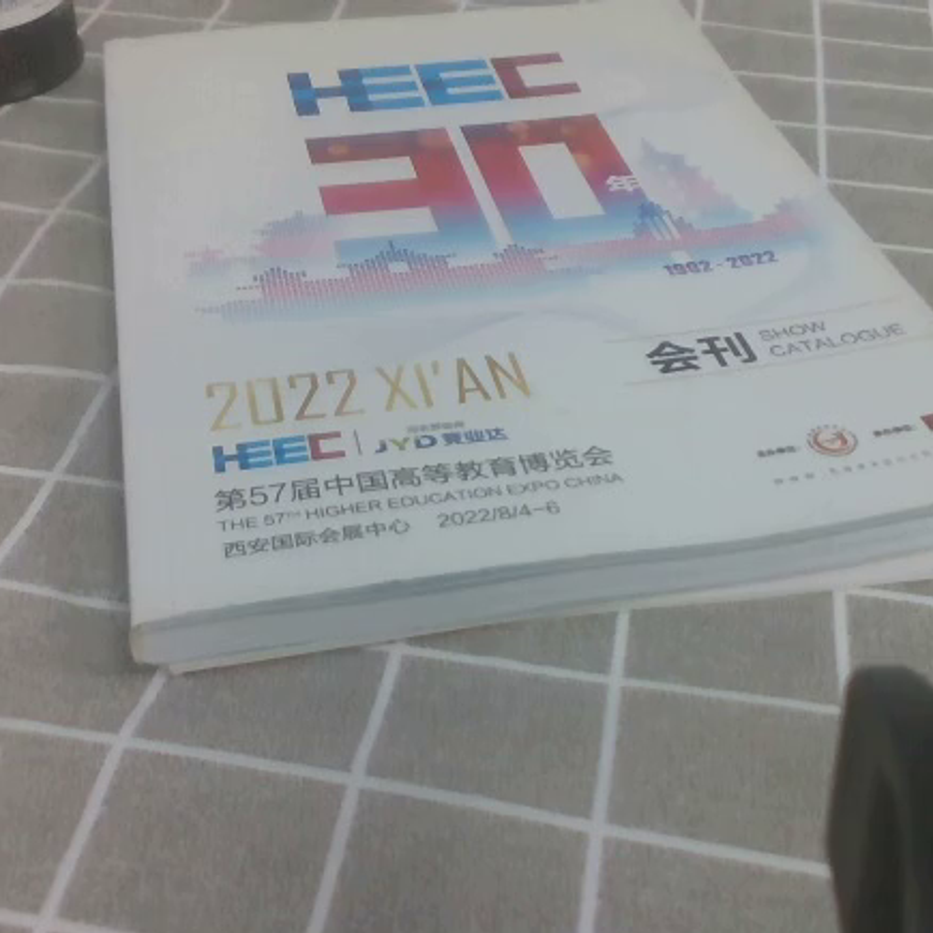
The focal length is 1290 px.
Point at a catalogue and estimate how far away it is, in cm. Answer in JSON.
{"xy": [483, 320], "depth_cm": 34.5}
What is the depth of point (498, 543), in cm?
28.2
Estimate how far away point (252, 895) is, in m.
0.238
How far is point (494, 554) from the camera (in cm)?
27.9
